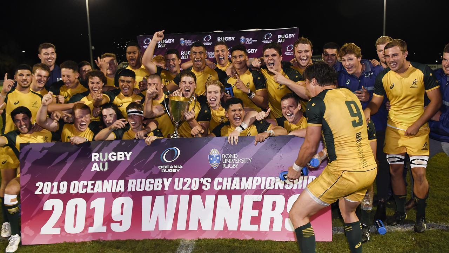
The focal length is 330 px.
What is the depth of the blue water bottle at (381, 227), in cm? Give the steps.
Edges: (377, 219), (383, 234)
Physical span: about 22.9 cm
Span in the image = sqrt((383 - 377)^2 + (234 - 219)^2) = 16 px
Depth = focal length * physical span / span in the image = 330 * 22.9 / 16 = 472.3 cm
